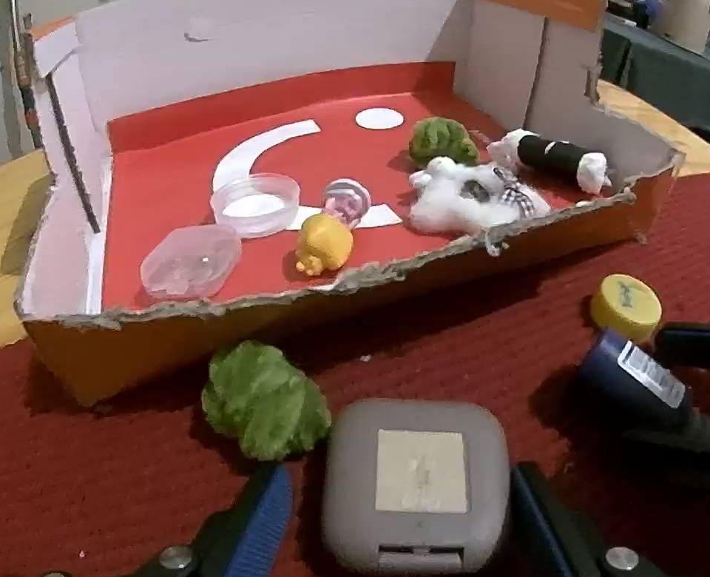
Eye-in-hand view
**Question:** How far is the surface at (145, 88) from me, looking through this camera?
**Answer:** 0.254 metres

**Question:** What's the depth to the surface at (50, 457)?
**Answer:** 0.123 metres

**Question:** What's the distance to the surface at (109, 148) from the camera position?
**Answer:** 0.263 metres

